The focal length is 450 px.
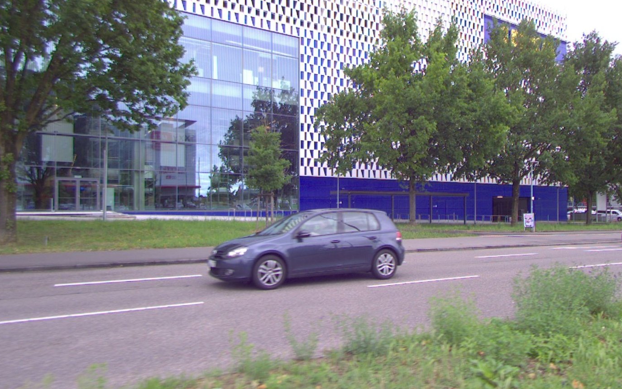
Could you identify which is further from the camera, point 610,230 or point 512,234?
point 610,230

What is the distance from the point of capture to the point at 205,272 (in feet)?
34.1

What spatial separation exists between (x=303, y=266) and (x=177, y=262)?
5.87 m

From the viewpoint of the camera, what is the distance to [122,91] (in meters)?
16.0

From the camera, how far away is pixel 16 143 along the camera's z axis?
56.2 feet

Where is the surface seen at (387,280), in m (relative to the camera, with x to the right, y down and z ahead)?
(1.53, 1.63, 8.77)

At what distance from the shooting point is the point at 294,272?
8477mm

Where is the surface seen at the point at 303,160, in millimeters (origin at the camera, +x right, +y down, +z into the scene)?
(-669, -2955, 40781)

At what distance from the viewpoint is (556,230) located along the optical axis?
2771 cm

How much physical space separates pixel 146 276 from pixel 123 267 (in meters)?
2.17

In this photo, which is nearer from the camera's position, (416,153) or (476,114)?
(476,114)

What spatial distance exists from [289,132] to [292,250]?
3912 centimetres

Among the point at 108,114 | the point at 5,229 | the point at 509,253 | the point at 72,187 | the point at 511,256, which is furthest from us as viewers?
the point at 72,187

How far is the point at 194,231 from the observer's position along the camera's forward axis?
1959cm

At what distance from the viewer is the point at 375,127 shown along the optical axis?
2846 cm

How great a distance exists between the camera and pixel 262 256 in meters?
8.48

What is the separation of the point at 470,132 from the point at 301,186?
17541mm

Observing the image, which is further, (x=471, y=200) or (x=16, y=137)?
(x=471, y=200)

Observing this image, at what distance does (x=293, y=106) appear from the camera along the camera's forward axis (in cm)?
4999

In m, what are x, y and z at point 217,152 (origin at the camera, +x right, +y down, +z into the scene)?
(-10.95, -4.77, 53.67)

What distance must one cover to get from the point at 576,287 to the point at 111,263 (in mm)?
11770

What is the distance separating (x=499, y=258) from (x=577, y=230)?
1959 cm

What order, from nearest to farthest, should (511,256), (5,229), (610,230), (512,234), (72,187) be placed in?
(511,256) < (5,229) < (512,234) < (610,230) < (72,187)
